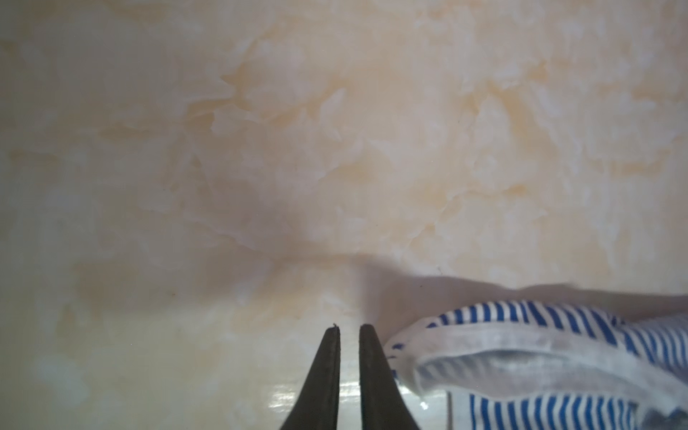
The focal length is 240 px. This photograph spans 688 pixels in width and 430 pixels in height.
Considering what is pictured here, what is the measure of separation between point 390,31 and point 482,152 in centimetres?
8.6

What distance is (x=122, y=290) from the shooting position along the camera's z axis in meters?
0.112

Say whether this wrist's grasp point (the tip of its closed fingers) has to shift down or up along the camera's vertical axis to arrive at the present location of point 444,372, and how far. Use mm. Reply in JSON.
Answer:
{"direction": "down", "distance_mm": 35}

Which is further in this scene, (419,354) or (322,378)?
(419,354)

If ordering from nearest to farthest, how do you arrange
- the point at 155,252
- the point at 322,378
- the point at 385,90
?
1. the point at 322,378
2. the point at 155,252
3. the point at 385,90

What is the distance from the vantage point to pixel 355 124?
133 mm

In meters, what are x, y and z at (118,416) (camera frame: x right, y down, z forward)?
(-0.107, 0.090, 0.111)

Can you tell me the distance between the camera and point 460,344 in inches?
5.19

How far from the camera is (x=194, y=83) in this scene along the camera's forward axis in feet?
0.387

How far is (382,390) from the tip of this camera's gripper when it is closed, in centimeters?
3.3

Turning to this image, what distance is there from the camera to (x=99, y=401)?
4.33 inches

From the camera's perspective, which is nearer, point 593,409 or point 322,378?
point 322,378

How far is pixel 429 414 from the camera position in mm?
141

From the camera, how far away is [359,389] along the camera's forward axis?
132mm

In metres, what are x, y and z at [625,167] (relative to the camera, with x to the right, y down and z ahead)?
(0.196, -0.026, 0.169)

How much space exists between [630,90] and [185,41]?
286 millimetres

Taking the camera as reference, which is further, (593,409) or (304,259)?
(593,409)

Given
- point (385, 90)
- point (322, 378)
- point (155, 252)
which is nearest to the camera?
point (322, 378)

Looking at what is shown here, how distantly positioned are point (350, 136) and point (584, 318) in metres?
0.175

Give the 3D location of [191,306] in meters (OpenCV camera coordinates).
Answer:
(-0.077, 0.045, 0.117)

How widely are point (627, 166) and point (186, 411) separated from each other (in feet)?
1.003

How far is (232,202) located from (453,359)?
14.5cm

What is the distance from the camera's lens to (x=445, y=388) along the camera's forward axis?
0.439 feet

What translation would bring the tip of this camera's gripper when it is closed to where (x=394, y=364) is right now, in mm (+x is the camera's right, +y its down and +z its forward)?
(26, 28, 35)

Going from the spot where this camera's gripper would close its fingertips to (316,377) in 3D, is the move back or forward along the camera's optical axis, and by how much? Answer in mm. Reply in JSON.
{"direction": "back", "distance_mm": 26}

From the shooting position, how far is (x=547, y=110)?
15.7cm

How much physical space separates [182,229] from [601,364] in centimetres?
24.0
